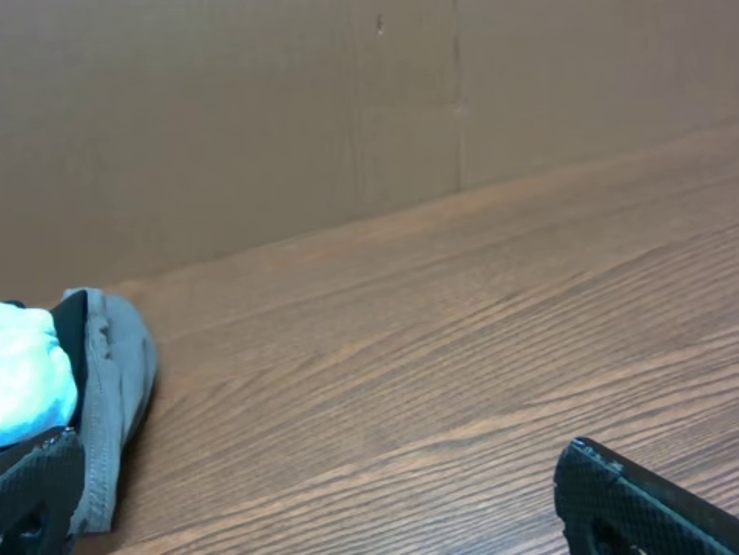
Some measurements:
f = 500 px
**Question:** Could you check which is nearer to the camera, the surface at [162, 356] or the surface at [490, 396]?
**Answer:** It looks like the surface at [490, 396] is nearer.

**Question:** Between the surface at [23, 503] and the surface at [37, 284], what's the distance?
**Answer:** Roughly 56.8 centimetres in a straight line.

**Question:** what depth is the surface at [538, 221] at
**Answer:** I'd say 58.8 centimetres.

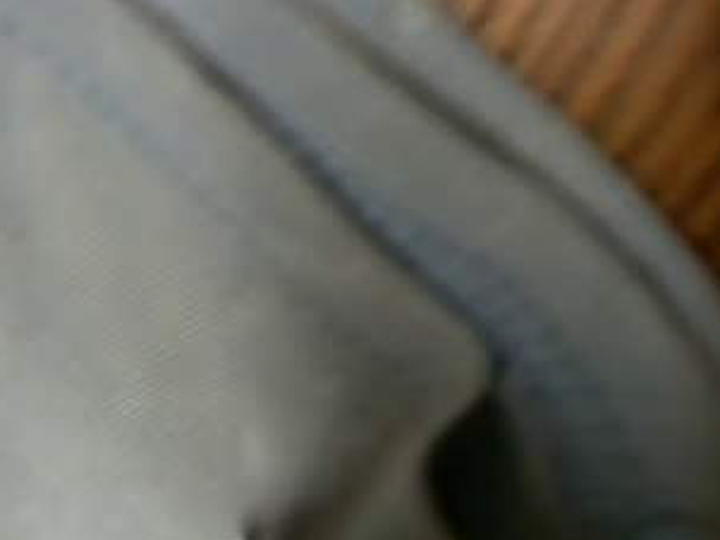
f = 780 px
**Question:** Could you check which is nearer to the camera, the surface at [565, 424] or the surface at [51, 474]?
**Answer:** It looks like the surface at [565, 424] is nearer.

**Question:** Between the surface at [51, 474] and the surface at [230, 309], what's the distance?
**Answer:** Roughly 4.4 centimetres in a straight line.

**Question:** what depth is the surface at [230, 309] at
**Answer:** I'd say 7.8 centimetres.

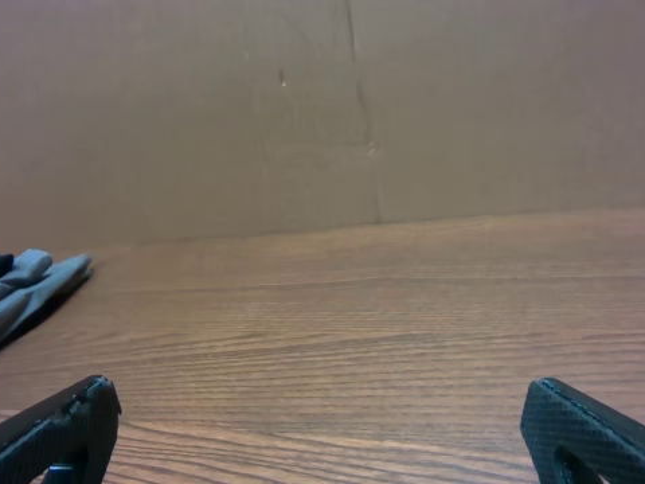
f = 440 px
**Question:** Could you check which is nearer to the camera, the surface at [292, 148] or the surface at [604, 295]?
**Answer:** It looks like the surface at [604, 295] is nearer.

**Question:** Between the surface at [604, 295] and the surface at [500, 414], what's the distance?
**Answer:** Roughly 18.0 centimetres in a straight line.

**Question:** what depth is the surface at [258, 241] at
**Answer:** I'd say 67.8 centimetres.

